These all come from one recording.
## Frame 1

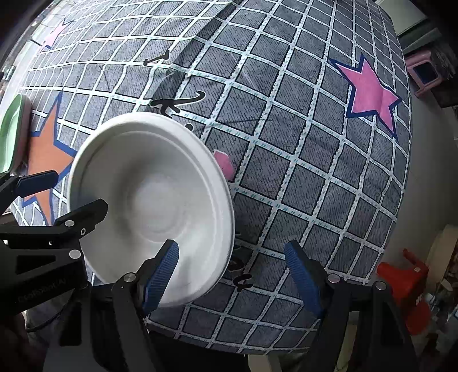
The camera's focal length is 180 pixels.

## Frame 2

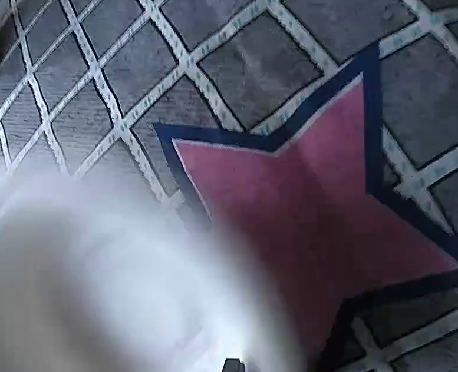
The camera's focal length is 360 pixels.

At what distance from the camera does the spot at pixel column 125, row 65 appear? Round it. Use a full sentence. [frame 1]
The distance from the camera to the spot at pixel column 125, row 65 is 12 cm.
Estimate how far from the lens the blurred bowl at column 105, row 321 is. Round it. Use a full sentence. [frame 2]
The estimated depth of the blurred bowl at column 105, row 321 from the camera is 13 cm.
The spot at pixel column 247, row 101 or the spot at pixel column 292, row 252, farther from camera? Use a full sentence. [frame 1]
In terms of distance to the camera, between the spot at pixel column 247, row 101 and the spot at pixel column 292, row 252 the larger belongs to the spot at pixel column 247, row 101.
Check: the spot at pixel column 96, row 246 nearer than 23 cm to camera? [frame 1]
Yes
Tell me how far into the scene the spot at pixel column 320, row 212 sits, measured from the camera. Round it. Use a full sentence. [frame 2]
Relative to the camera, the spot at pixel column 320, row 212 sits at a depth of 11 cm.
